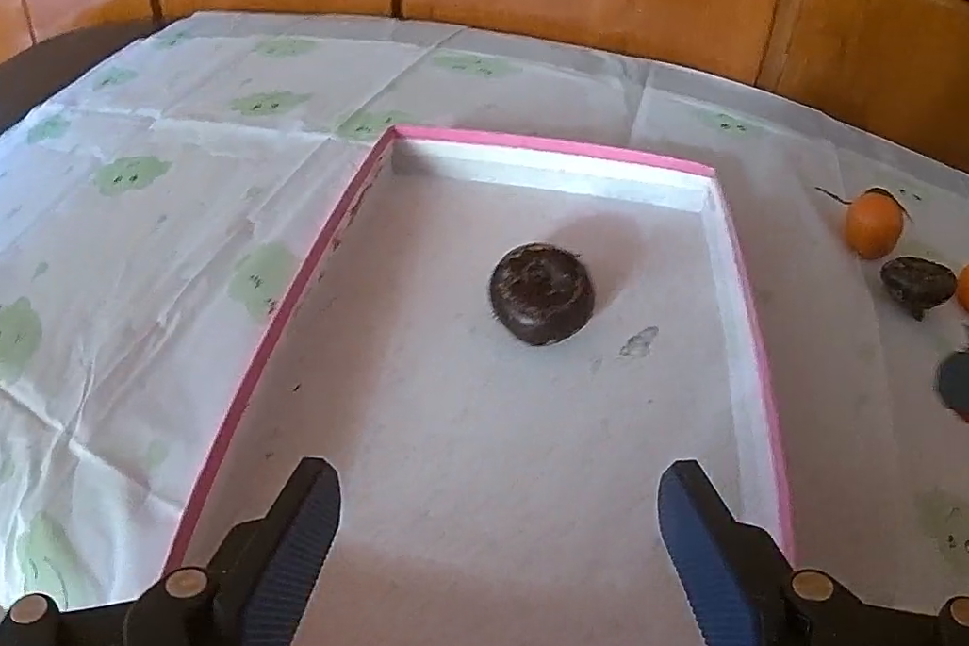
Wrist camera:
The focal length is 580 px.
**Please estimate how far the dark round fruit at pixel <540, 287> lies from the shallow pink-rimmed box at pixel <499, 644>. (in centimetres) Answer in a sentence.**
distance from the dark round fruit at pixel <540, 287> to the shallow pink-rimmed box at pixel <499, 644> is roughly 13.7 cm

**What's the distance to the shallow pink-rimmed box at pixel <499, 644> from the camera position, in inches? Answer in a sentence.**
The shallow pink-rimmed box at pixel <499, 644> sits 6.3 in from the camera.

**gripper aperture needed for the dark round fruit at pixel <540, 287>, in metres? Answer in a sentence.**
Measured across, the dark round fruit at pixel <540, 287> comes to 0.042 m.

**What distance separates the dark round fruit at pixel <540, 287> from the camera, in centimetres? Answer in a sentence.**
The distance between the lens and the dark round fruit at pixel <540, 287> is 23.4 cm.

